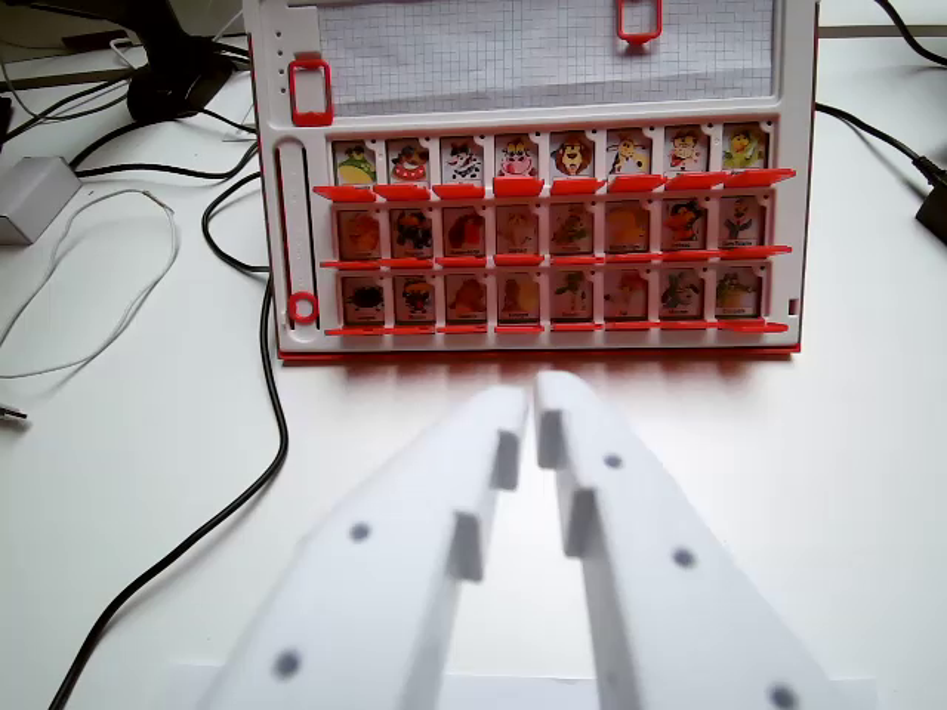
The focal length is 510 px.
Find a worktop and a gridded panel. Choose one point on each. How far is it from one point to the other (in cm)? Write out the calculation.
Worktop: at (829, 444), depth ≈ 26.6 cm
Gridded panel: at (540, 52), depth ≈ 28.1 cm
Difference across the image ≈ 25.8 cm
Depth difference = 28.1 - 26.6 = 1.5 cm
Total distance = √(difference across the image² + depth difference²) = √(25.8² + 1.5²) = 25.8 cm
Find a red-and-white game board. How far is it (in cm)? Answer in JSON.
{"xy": [533, 178], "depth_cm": 26.6}
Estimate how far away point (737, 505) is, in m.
0.249
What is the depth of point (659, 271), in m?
0.300
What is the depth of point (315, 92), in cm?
29.0
